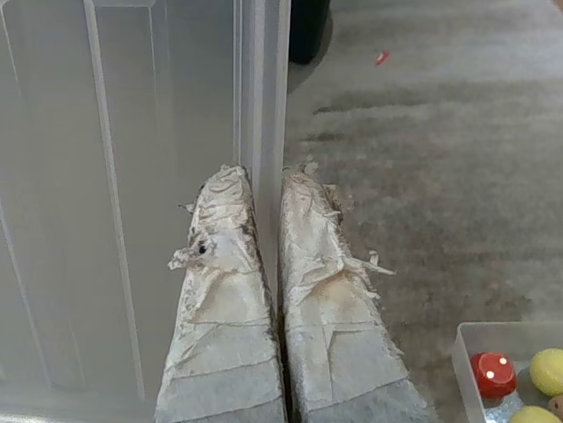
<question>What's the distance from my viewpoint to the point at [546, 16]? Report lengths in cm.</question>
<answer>146.0</answer>
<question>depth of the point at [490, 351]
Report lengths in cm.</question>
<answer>75.7</answer>
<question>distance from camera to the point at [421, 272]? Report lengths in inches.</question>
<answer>35.3</answer>
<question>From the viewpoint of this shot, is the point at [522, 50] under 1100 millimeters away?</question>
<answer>nope</answer>
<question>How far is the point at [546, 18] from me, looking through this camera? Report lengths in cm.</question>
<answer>145.3</answer>
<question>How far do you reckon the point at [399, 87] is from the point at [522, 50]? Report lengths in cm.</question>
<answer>35.9</answer>
